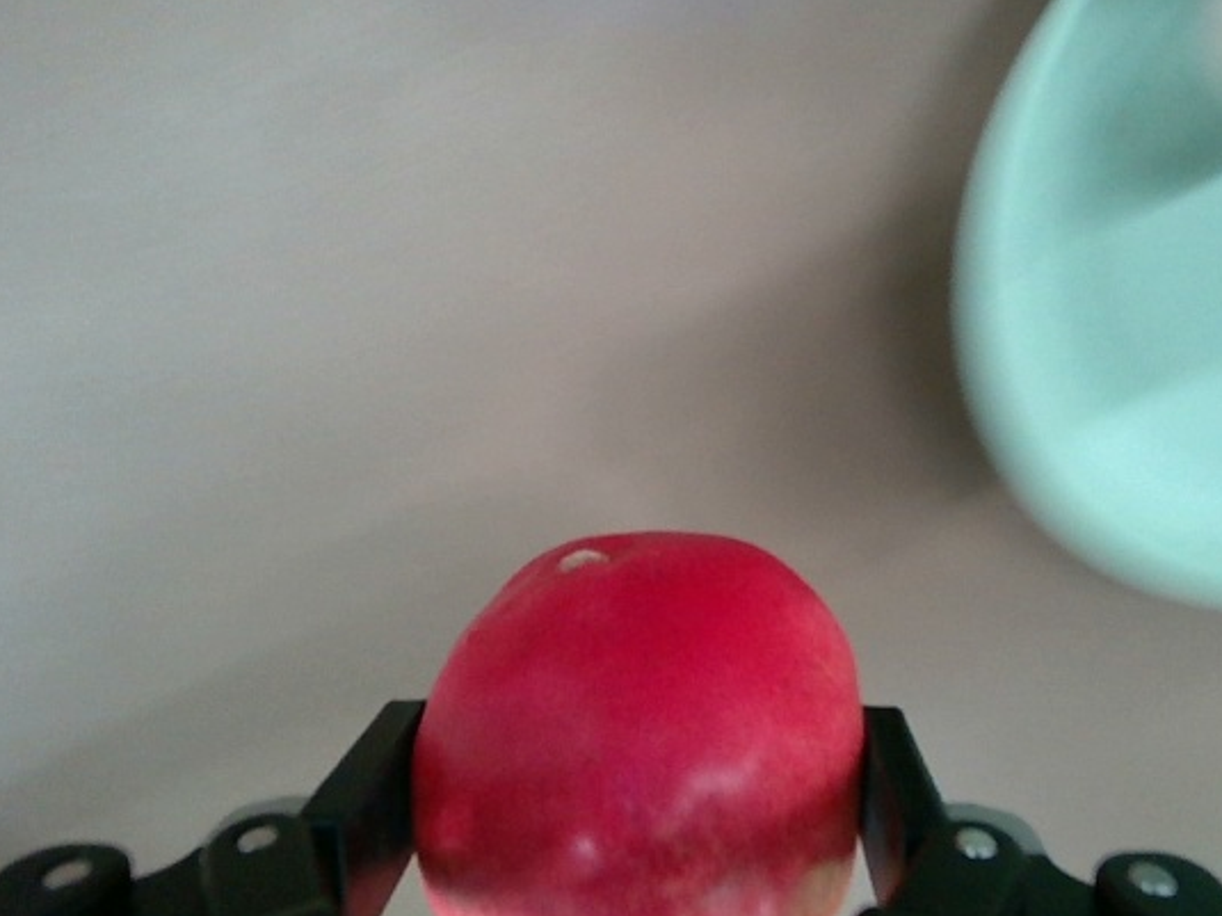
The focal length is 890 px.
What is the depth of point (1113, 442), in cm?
25.8
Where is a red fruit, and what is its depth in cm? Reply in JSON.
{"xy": [640, 741], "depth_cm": 11.3}
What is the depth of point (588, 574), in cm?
13.2
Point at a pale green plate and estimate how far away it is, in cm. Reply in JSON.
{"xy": [1198, 284], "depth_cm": 24.9}
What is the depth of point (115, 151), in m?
0.24
